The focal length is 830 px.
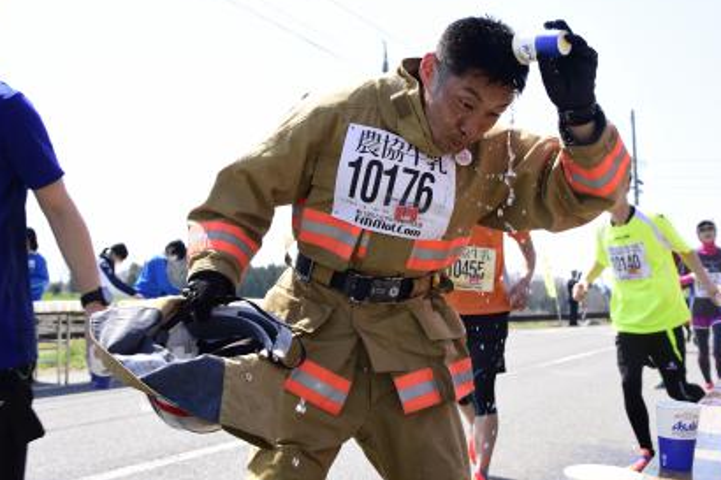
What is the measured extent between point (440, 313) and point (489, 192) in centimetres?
42

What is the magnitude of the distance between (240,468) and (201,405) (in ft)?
13.0

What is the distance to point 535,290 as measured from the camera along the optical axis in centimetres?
4217

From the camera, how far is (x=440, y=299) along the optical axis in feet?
8.79

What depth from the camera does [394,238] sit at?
8.06ft

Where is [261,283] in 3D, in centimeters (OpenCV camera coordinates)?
(-398, 175, 3327)

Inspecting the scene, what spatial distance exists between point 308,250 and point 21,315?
0.97m

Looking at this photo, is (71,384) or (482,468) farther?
(71,384)

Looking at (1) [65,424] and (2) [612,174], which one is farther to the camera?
(1) [65,424]

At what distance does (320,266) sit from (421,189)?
1.23 feet

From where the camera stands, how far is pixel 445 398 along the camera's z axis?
8.16ft

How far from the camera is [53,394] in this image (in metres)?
9.69

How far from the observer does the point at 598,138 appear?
2.32 m

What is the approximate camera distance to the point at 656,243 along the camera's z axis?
5.87 metres

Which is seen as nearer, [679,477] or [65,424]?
[679,477]

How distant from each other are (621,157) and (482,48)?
51 centimetres

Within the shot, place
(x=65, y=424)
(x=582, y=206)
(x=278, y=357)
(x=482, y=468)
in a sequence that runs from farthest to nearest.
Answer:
(x=65, y=424)
(x=482, y=468)
(x=582, y=206)
(x=278, y=357)

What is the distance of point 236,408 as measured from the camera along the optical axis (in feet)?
6.51

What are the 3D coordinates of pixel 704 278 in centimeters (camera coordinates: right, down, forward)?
(265, 30, 648)

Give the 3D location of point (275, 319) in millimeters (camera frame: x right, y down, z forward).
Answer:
(-225, 208, 2193)

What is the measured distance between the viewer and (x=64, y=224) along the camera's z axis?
2.65 m

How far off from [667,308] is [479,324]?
1.37 m

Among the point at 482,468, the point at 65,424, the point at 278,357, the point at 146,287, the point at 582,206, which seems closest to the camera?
the point at 278,357
